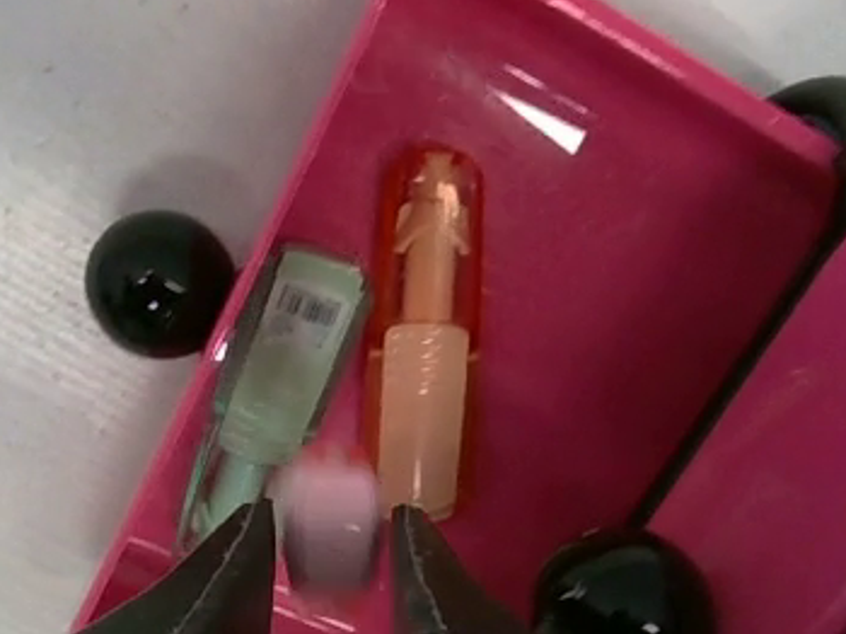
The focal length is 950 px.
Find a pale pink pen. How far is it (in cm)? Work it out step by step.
Position in the image: (329, 502)
Opposite edges: (282, 535), (380, 520)
Span in the image = √((380 − 282)² + (535 − 520)²) = 99 px
Physical span ≈ 1.4 cm
Distance = focal length × physical span ÷ span in the image = 950 × 1.4 ÷ 99 = 13.4 cm
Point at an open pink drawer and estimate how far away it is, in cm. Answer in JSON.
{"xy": [612, 284], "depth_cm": 22.0}
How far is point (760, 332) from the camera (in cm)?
17.9
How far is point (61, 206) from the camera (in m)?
0.207
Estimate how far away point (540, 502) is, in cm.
24.2
